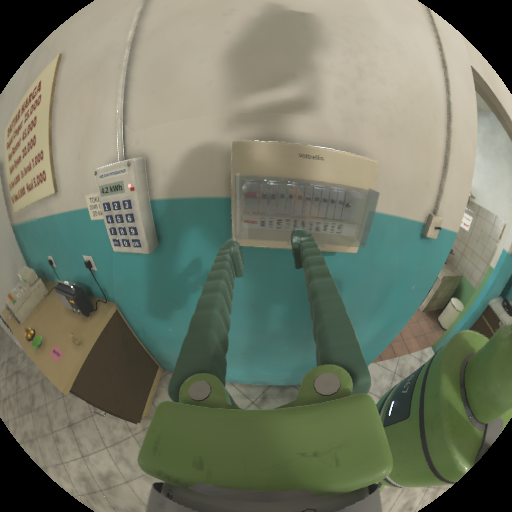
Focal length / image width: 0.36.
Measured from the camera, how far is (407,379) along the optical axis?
245 millimetres

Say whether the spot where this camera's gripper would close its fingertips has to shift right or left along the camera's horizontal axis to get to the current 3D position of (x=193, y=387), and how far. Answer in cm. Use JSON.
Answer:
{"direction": "left", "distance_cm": 3.7}

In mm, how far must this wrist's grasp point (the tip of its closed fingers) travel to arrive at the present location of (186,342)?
167

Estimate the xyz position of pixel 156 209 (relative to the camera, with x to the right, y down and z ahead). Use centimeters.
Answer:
(-29.0, -13.5, 46.6)

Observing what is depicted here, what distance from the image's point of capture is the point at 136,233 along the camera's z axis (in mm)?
436

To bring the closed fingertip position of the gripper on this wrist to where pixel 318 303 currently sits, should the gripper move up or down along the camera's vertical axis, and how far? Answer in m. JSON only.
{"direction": "down", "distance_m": 0.034}

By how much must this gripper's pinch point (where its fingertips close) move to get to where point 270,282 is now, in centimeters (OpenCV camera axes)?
(3.3, 9.3, 34.7)

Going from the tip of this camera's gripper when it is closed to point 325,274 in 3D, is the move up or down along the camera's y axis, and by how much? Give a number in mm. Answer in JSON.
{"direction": "down", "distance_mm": 21}

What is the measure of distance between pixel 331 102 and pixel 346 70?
0.116 meters

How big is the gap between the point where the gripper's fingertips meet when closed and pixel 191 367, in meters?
0.181

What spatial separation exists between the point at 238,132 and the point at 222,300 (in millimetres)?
394

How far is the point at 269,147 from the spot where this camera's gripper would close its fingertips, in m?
0.217

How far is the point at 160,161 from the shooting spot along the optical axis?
1.286 ft

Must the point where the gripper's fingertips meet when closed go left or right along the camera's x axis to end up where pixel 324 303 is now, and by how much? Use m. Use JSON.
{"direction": "right", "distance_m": 0.024}

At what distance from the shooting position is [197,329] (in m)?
0.093

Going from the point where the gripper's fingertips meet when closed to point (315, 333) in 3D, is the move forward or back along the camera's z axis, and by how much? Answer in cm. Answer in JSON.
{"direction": "back", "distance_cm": 14.0}

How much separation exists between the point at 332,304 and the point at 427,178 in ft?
2.006

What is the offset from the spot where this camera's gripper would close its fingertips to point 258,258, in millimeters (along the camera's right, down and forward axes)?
(-6, 15, 301)

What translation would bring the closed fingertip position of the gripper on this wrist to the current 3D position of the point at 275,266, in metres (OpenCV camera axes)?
(0.045, 0.039, 0.313)

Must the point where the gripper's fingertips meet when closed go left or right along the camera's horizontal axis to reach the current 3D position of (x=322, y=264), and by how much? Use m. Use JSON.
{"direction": "right", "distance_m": 0.039}
